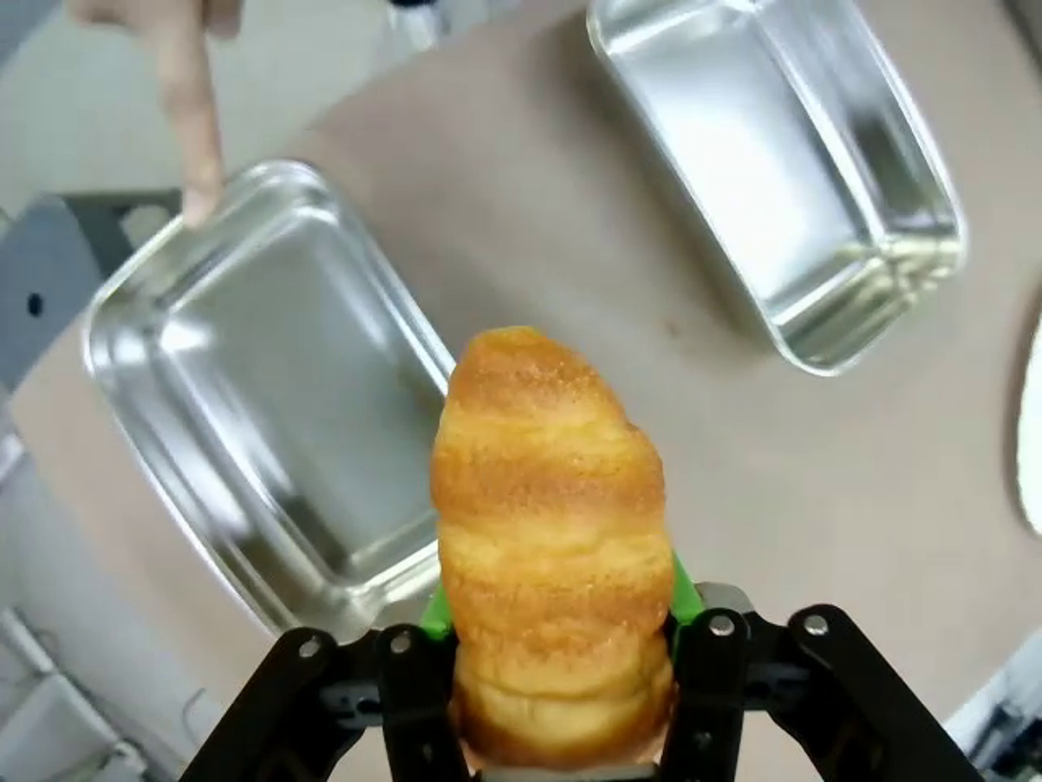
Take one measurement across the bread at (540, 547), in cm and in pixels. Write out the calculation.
Physical size ≈ 4.3 cm
Endpoints: (440, 556), (667, 537)
Apparent size = √((667 − 440)² + (556 − 537)²) = 228 px
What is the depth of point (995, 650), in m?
0.35
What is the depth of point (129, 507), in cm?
25.5
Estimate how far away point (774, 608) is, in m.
0.31
